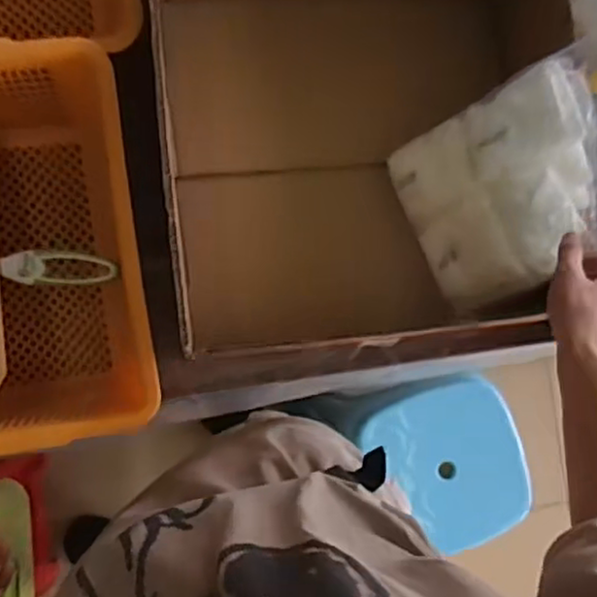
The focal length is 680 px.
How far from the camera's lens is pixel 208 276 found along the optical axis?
778mm

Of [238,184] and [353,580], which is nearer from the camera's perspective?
[353,580]

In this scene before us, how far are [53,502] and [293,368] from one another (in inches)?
35.80

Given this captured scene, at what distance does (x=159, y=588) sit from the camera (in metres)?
0.36

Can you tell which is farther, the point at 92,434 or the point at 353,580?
the point at 92,434

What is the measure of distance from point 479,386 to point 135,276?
2.223 feet

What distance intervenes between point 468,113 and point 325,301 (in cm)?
26.7

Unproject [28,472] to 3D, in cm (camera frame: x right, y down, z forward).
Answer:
(-56.8, 37.0, 142.1)

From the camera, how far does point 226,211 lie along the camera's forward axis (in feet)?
2.58

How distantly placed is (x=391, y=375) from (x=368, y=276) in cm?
32.8

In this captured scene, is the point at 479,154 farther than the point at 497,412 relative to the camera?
No

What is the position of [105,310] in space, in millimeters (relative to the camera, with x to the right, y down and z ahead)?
(-213, 15, 761)

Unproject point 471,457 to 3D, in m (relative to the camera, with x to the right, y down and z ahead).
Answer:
(0.290, 0.269, 1.105)

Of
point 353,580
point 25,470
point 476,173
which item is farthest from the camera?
point 25,470

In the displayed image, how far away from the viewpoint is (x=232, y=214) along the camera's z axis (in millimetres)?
789

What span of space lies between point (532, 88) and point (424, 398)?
576 millimetres

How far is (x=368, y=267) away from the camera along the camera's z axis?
839mm

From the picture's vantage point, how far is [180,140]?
79.8cm

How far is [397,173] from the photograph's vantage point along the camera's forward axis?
30.31 inches

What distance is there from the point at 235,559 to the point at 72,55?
0.52m

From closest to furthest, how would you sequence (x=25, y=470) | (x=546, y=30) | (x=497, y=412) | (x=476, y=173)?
1. (x=476, y=173)
2. (x=546, y=30)
3. (x=497, y=412)
4. (x=25, y=470)

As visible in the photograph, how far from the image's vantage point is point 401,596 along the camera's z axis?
292 mm

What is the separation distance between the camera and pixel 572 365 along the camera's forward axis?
54.0cm
